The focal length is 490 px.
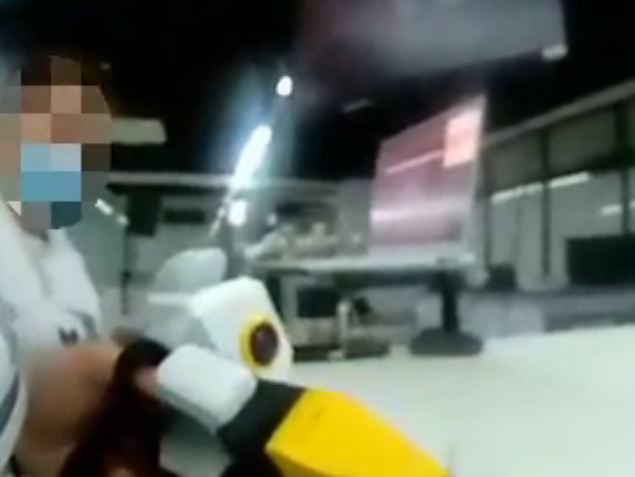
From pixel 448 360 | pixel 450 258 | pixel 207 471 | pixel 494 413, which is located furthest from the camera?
pixel 450 258

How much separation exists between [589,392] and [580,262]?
10.639 feet

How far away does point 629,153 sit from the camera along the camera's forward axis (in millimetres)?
3231

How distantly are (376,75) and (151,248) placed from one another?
11.326ft

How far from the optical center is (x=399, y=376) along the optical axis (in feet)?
1.637

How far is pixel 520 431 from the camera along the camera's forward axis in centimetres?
29.8

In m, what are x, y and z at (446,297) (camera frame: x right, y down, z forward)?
(0.235, 0.109, 0.878)

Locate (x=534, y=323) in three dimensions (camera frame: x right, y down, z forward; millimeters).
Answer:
(1054, 417, 2226)

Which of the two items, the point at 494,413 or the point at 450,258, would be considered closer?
the point at 494,413

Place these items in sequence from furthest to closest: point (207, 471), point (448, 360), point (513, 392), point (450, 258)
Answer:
point (450, 258)
point (448, 360)
point (513, 392)
point (207, 471)

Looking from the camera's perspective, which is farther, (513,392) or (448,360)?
(448,360)

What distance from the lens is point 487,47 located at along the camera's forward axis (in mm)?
693

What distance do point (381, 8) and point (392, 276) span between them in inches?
20.80

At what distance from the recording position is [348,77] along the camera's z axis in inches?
36.02

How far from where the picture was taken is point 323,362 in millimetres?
576

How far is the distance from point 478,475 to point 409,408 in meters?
0.146

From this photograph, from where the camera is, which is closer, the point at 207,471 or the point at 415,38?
the point at 207,471

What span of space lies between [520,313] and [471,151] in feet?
5.886

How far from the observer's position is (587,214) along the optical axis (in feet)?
11.827

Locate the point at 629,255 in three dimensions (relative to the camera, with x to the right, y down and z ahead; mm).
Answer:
(2043, 100, 2793)

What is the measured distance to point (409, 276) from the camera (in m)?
0.683

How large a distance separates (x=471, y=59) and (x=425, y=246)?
314mm

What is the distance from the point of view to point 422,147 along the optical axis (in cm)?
86.0
